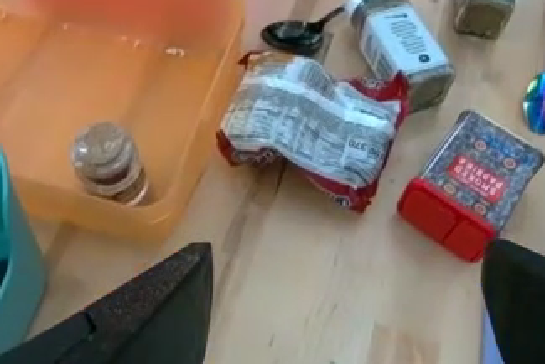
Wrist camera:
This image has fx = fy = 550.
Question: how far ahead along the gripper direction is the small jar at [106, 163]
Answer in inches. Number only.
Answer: 8.6

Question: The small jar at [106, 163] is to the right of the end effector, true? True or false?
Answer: false

